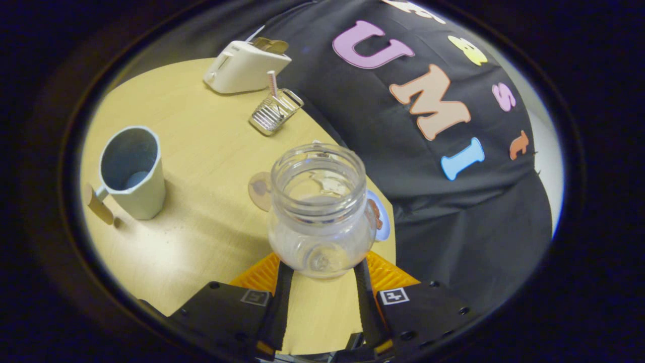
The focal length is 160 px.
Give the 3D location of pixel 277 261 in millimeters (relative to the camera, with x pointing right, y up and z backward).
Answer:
(-38, -66, -112)

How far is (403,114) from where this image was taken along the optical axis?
22.80 inches

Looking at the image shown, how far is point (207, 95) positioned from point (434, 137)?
84.6 centimetres

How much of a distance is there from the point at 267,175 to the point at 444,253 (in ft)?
3.302

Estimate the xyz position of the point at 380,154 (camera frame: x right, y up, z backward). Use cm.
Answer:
(25.1, 18.1, -73.0)

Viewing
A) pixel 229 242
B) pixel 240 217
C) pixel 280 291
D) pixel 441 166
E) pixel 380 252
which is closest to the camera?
pixel 280 291

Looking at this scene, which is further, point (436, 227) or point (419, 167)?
point (436, 227)

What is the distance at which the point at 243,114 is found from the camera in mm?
328

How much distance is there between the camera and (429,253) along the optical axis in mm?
769

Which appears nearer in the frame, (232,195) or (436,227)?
(232,195)

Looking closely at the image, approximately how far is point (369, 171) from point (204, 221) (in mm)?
748

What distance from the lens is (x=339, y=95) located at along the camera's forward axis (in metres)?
0.603

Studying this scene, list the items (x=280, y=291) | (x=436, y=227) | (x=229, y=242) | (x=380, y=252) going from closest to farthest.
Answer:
(x=280, y=291) < (x=229, y=242) < (x=380, y=252) < (x=436, y=227)

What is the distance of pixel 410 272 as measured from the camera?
2.525 feet

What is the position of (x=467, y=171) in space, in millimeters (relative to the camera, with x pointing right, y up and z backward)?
(731, 99, -624)

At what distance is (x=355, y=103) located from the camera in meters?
0.610

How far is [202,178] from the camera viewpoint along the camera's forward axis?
0.202m

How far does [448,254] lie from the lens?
0.686 m

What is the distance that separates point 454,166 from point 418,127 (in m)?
0.302

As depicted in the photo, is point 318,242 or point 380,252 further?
point 380,252

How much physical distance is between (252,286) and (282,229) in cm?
4.9

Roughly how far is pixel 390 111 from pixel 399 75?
195mm

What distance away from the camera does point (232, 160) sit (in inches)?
10.17
